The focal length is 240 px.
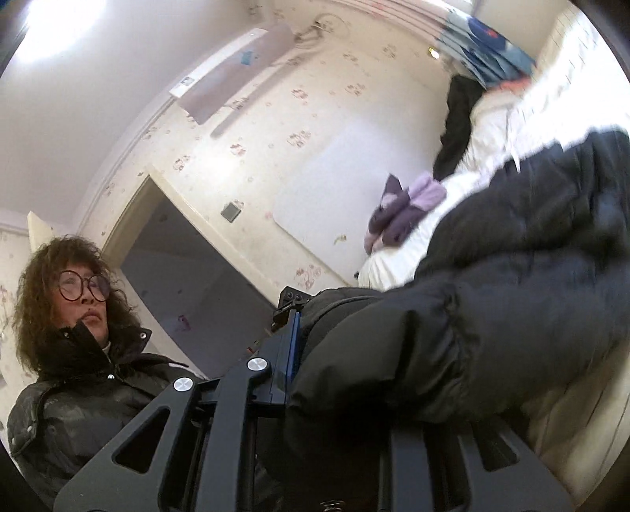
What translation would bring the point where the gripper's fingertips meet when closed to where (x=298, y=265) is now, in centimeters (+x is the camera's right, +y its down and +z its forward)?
(-6.6, 0.4, 92.8)

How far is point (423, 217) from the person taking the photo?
806 mm

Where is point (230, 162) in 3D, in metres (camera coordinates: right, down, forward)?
(-0.421, -0.476, 1.125)

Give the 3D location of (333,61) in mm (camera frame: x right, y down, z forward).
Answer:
(128, -1234, 1175)

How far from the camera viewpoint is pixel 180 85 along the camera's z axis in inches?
38.03

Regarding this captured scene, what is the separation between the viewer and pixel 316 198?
1.090 metres

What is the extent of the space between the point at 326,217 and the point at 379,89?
887 mm

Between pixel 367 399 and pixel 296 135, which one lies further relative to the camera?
pixel 296 135

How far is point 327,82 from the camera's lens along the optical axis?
3.824 feet

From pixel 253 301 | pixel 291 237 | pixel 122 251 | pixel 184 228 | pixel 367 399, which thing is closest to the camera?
pixel 367 399

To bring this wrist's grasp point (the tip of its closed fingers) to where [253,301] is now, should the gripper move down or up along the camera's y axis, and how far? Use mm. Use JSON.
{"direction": "down", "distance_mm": 551}

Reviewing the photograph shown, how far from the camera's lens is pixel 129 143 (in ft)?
3.804

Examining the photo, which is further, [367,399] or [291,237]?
[291,237]

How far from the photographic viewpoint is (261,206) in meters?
1.095

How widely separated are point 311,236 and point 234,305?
7.678 ft

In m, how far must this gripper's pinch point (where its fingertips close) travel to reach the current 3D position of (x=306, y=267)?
0.925

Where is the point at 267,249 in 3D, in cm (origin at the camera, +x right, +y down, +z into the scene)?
(-20.5, -3.0, 107.2)

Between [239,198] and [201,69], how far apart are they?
83.5 centimetres

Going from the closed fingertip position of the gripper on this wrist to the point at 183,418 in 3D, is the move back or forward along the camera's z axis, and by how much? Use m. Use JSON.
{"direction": "back", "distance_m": 0.079}

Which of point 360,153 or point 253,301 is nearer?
point 360,153

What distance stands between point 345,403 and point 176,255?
2.854 metres

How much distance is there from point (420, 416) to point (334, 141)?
4.080 feet

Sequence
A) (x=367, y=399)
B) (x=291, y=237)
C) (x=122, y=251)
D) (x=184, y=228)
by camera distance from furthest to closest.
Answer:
(x=184, y=228) → (x=122, y=251) → (x=291, y=237) → (x=367, y=399)

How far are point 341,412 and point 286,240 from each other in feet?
3.362

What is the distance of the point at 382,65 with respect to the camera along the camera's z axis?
3.808ft

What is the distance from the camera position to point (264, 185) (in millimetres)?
1106

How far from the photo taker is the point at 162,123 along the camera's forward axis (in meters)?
1.168
